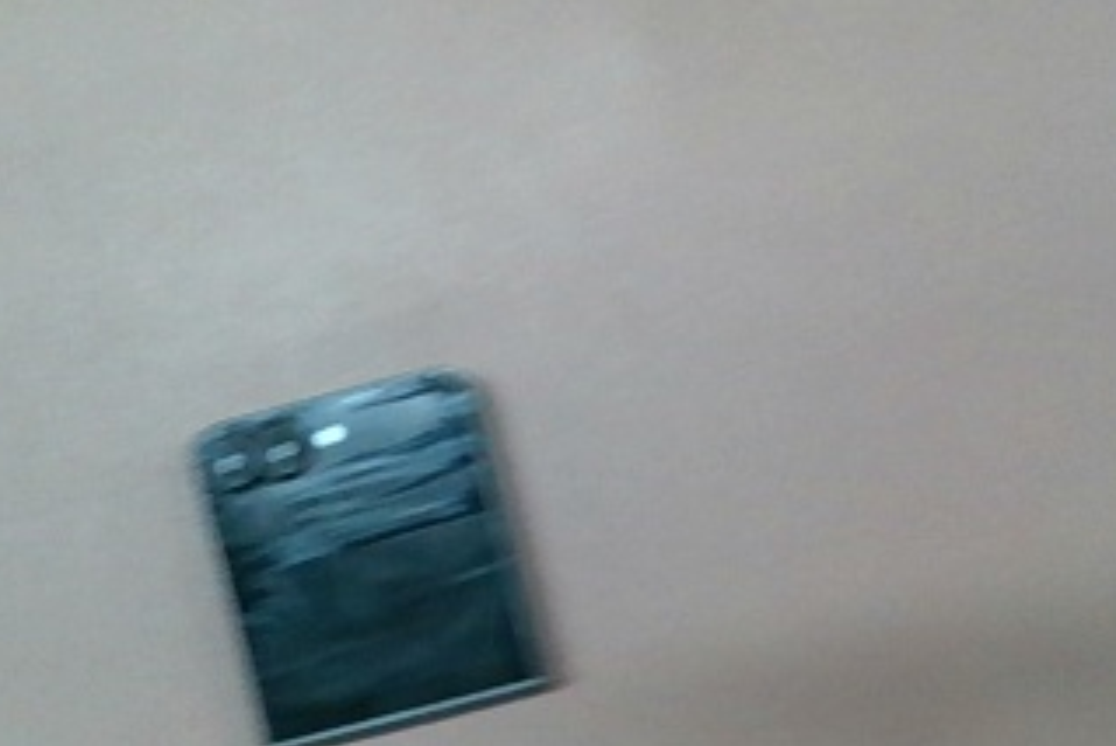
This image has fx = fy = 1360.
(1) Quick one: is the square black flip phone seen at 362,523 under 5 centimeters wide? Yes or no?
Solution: No.
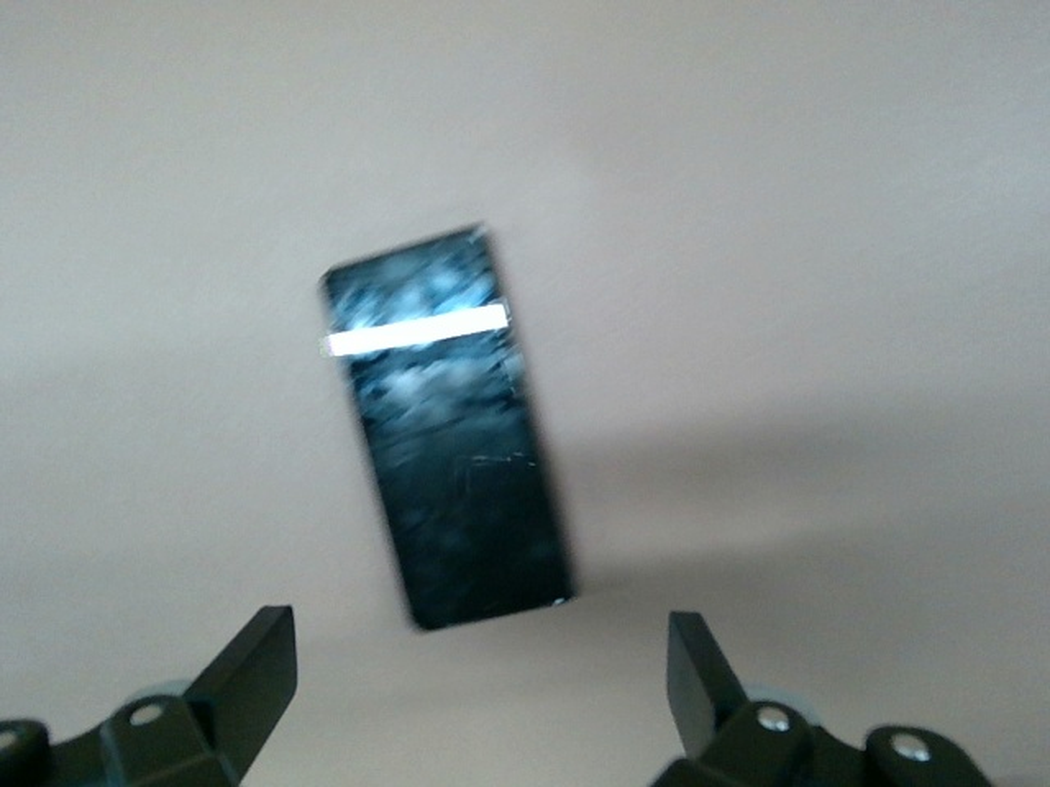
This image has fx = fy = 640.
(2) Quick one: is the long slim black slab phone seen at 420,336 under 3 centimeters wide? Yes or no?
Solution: No.
